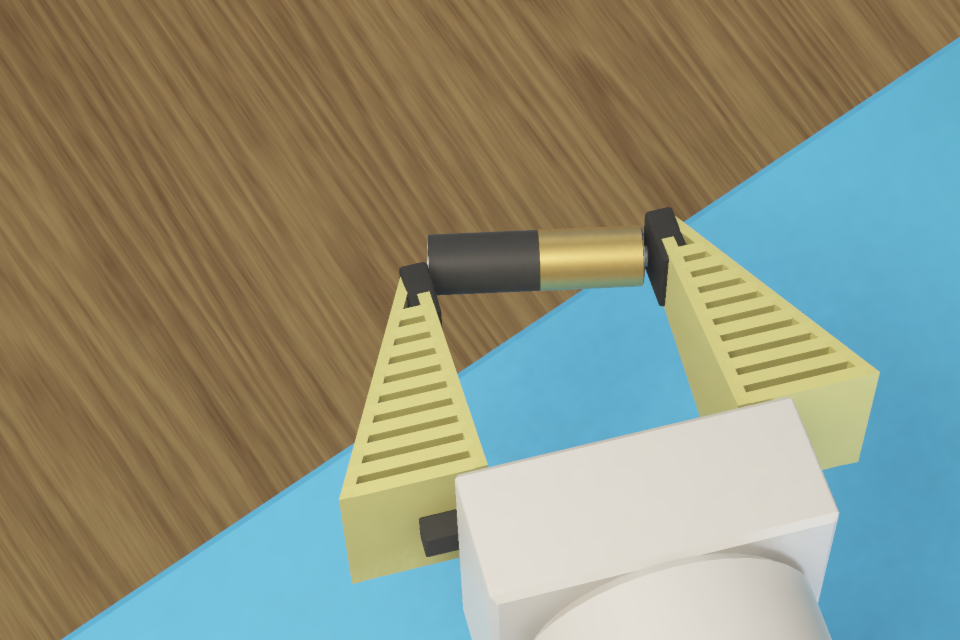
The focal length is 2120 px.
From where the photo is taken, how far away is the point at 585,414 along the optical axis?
0.610 metres

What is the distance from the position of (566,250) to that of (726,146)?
1.032 metres

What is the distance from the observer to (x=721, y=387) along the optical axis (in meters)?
0.461

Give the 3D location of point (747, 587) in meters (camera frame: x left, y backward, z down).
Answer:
(-0.052, -0.414, 0.052)

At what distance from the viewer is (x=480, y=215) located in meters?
1.496

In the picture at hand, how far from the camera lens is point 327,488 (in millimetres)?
607

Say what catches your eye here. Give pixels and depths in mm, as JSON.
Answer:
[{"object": "battery", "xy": [537, 260], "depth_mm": 488}]

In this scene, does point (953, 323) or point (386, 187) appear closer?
point (953, 323)

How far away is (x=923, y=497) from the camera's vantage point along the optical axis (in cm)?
60.2

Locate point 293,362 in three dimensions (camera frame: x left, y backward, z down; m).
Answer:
(0.130, -1.475, 0.030)

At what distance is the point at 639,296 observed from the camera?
61.7cm

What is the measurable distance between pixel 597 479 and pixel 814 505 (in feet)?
0.143

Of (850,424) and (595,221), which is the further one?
(595,221)

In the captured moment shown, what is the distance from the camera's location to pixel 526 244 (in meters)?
0.489

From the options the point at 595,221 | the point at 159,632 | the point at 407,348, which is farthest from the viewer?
the point at 595,221

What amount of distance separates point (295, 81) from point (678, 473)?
112.6 cm

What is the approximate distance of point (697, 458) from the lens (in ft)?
1.410

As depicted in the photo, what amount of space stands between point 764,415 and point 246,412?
1.056m
